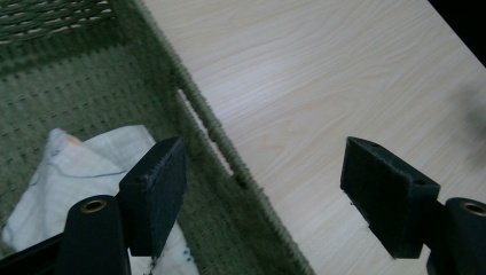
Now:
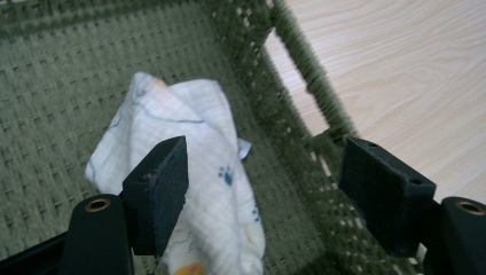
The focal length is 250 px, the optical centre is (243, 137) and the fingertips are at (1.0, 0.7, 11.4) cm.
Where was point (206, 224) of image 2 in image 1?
out of view
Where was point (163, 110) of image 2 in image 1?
[78, 167]
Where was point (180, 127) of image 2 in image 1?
[98, 182]
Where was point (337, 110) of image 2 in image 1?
[234, 157]
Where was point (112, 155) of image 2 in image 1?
[32, 215]
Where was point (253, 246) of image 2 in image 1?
out of view
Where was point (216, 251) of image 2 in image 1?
out of view
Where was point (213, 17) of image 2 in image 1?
[141, 59]
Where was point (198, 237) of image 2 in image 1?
out of view
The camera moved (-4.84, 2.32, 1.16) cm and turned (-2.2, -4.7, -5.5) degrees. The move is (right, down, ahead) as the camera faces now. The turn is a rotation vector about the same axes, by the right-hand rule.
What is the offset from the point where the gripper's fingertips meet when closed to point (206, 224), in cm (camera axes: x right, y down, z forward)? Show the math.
In image 1: out of view, so can't triangulate
Estimated depth ≈ 15.1 cm
Right of the camera = (x − centre x) × depth ÷ focal length = (206 − 243) × 15.1 ÷ 250 = -2.2 cm
Down from the camera = (y − centre y) × depth ÷ focal length = (224 − 137) × 15.1 ÷ 250 = 5.3 cm
From the fingertips = (right, down, depth) − fingertips = (-2.2, 5.3, 15.1) − (1.0, 0.7, 11.4) = (-3.2, 4.6, 3.7) cm
Between the fingers? no
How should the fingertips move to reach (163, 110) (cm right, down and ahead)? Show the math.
In image 1: (78, 167)
Lens distortion: small
Corrected for the turn = (78, 167) rotated by (2.2, 4.7, 5.5) degrees = (105, 142)
Disparity in x = 105 − 163 = -58 px
Pixels from centre = 105 − 243 = -138 px
Depth = (focal length × move right − pixels from centre × move ahead) ÷ disparity = (250 × (-4.84) − (-138) × 1.16) ÷ (-58) = (-1210 − (-160.08)) ÷ (-58) = -1049.92 ÷ (-58) = 18.1 cm
Right of the camera = (x − centre x) × depth ÷ focal length = (163 − 243) × 18.1 ÷ 250 = -5.8 cm
Down from the camera = (y − centre y) × depth ÷ focal length = (110 − 137) × 18.1 ÷ 250 = -2.0 cm
From the fingertips = (right, down, depth) − fingertips = (-5.8, -2.0, 18.1) − (1.0, 0.7, 11.4) = (-6.8, -2.7, 6.7) cm
Between the fingers? no
